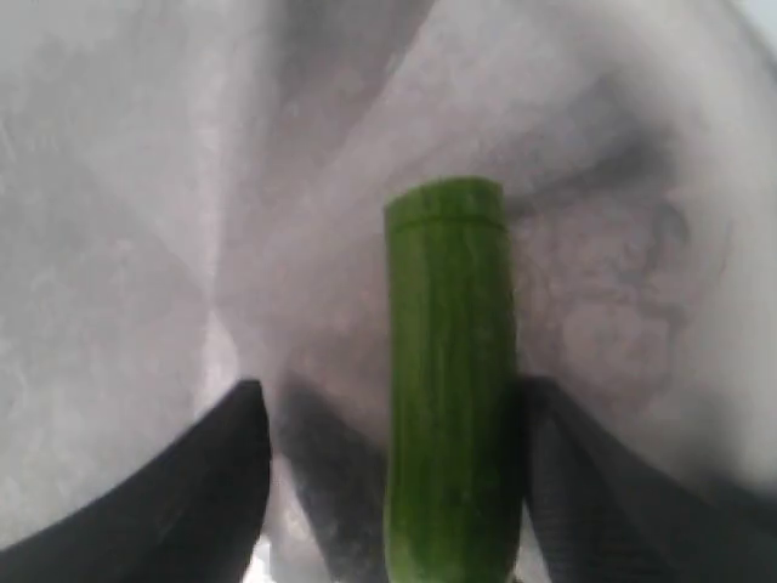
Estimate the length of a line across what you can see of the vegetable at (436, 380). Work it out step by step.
True span ≈ 2.3 cm
Opposite edges: (392, 380), (514, 380)
Apparent span = 514 − 392 = 122 px
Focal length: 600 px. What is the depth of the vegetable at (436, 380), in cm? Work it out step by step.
Distance = focal length × true span / apparent span = 600 × 2.3 / 122 = 11.3 cm
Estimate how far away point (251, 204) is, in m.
0.135
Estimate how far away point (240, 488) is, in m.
0.107
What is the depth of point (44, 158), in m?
0.147
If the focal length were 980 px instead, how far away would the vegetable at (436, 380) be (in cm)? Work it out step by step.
Distance = focal length × true span / apparent span = 980 × 2.3 / 122 = 18.5 cm
